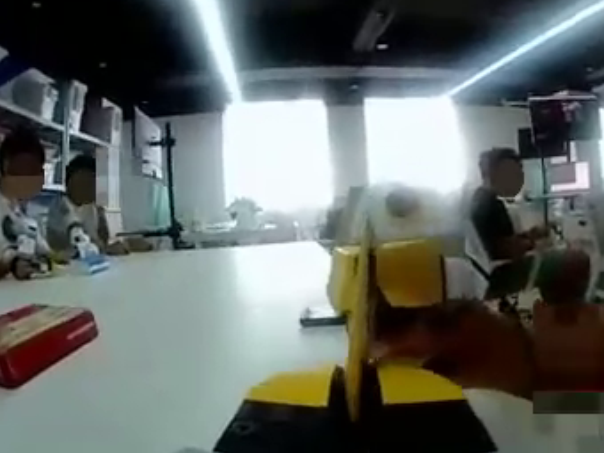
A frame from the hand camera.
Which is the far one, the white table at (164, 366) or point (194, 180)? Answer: Point (194, 180).
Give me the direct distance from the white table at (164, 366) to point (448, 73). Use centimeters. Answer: 520.5 cm.
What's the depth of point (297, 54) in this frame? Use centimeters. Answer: 447.0 cm.
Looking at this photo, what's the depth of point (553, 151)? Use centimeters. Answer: 241.7 cm.
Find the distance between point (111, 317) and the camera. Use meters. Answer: 0.689 m.
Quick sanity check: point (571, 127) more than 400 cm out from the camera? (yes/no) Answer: No.
